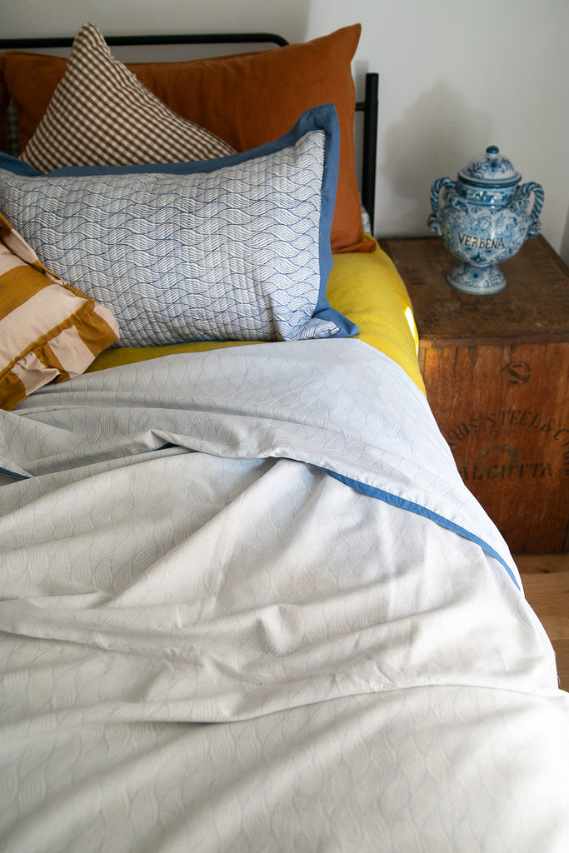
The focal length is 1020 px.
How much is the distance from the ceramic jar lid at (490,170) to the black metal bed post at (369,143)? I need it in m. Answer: 0.35
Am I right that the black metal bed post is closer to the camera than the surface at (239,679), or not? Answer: Nope.
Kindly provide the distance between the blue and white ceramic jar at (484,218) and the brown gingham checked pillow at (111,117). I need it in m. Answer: 0.75
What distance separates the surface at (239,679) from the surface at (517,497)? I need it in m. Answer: 1.06
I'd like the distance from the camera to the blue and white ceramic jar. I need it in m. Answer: 2.03
